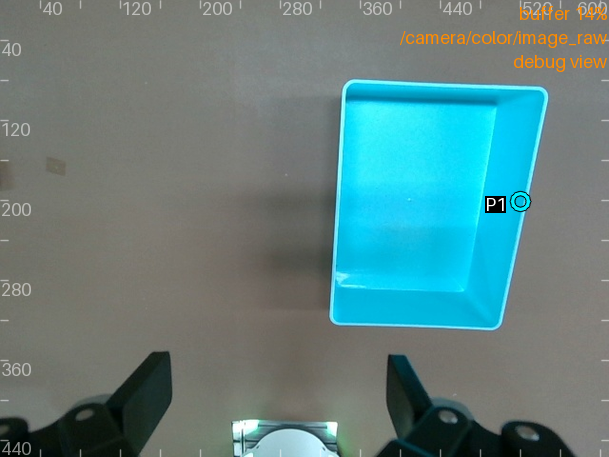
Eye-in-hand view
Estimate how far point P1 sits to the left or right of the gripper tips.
right 28.6 cm
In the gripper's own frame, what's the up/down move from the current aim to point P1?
up 6.1 cm
